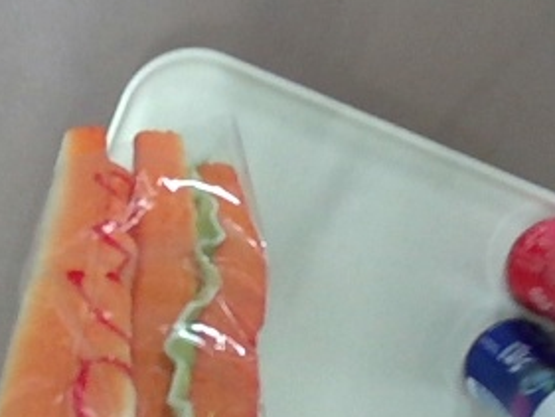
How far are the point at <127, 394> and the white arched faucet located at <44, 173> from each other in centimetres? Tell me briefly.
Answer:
I can't tell, because I don't see any white arched faucet.
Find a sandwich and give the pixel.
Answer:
<129, 376>
